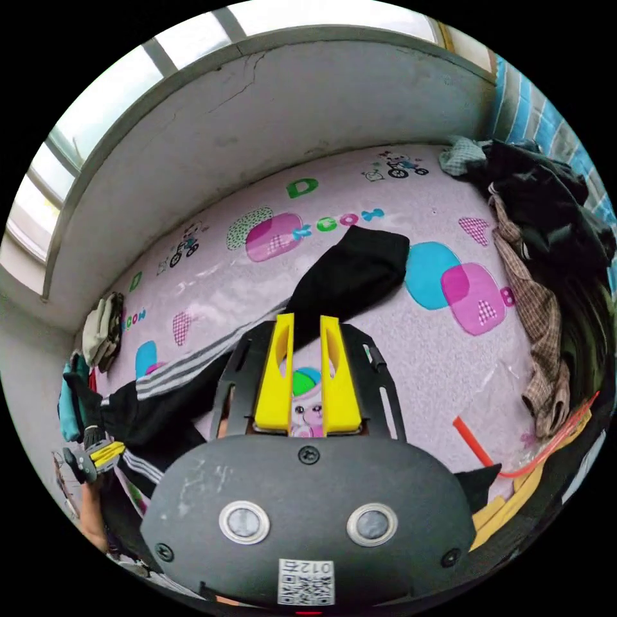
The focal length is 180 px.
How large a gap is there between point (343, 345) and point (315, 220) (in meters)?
0.323

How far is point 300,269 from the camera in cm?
29.3

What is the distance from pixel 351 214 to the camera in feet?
1.075

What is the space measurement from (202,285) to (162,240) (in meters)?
0.399

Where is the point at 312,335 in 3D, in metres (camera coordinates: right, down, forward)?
(0.004, 0.030, 0.251)

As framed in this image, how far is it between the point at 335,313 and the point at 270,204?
328mm

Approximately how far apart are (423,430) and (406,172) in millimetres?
562

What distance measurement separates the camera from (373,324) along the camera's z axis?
0.795ft

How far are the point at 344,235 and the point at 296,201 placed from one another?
0.168 meters

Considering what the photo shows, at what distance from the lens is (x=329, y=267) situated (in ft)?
0.901

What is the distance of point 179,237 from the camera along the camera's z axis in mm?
461

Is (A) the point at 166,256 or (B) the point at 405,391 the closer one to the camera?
(B) the point at 405,391

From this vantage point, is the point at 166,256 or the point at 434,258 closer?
the point at 434,258

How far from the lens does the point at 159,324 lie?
14.02 inches

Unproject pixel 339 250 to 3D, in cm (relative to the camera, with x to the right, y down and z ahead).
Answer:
(5.0, -10.5, 28.5)

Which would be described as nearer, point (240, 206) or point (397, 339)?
point (397, 339)

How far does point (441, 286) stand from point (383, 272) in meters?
0.103

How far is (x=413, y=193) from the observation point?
1.040 ft

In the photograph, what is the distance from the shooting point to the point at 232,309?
303mm

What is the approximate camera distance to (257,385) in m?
0.069

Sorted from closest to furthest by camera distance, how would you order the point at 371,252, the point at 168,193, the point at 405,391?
the point at 405,391 < the point at 371,252 < the point at 168,193

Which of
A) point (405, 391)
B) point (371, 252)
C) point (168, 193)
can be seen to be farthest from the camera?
point (168, 193)

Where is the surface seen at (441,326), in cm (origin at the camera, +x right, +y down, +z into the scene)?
(19.1, 1.8, 21.9)
